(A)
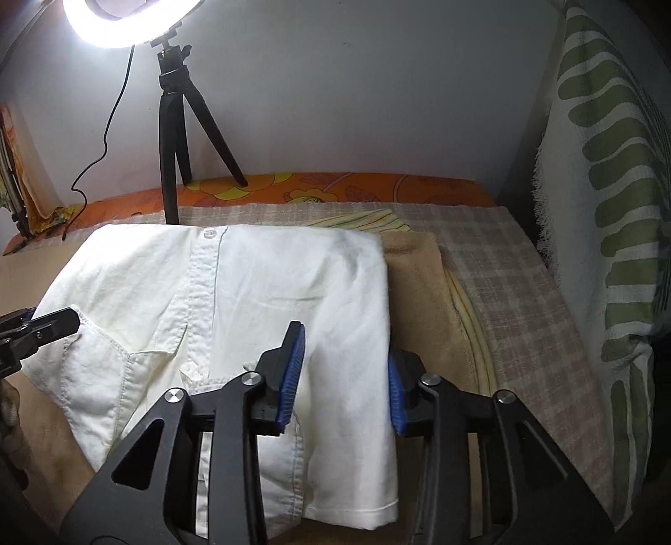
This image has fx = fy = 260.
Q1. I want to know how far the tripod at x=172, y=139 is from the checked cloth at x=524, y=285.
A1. About 15.1 inches

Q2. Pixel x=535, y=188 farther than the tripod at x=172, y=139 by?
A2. About 3.3 inches

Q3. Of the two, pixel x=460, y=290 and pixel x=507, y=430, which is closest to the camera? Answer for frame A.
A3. Pixel x=507, y=430

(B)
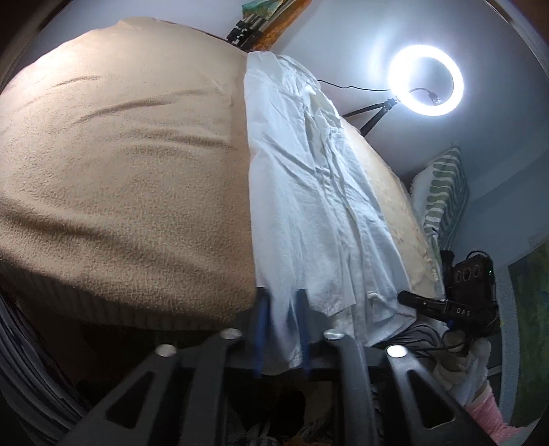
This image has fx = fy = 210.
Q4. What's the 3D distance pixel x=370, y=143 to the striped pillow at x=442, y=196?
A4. About 17.2 inches

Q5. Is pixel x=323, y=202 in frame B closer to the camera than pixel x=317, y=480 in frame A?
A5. Nope

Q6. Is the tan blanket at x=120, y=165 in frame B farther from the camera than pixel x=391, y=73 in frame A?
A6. Nope

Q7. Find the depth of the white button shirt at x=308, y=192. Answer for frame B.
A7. About 7.6 inches

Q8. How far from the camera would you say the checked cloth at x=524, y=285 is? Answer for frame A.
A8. About 8.4 inches

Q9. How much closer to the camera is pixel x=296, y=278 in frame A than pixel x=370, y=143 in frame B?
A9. 24.7 inches

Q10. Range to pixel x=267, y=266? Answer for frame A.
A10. About 6.5 inches

